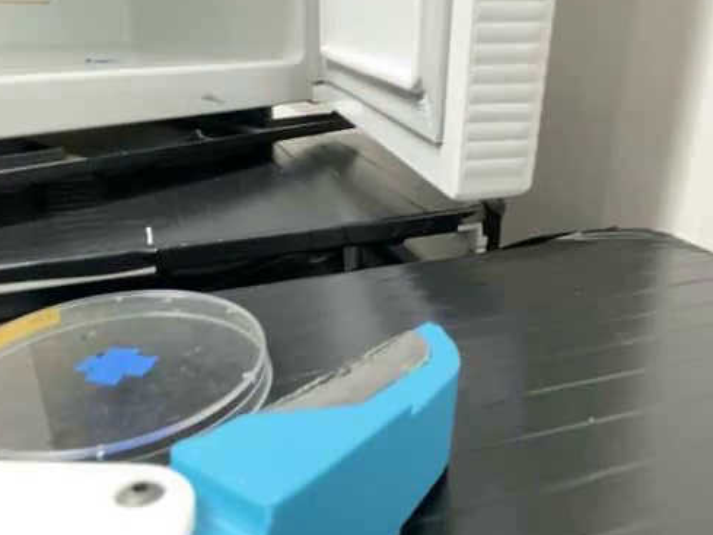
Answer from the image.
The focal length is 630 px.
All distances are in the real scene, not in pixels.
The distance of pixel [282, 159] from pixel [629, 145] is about 25.4cm.
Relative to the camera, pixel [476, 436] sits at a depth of 16.8cm.
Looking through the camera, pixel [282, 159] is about 49.3cm away.
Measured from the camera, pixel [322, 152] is 51.5cm away.
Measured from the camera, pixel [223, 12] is 57.7cm away.
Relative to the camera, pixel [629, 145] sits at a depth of 34.0cm.
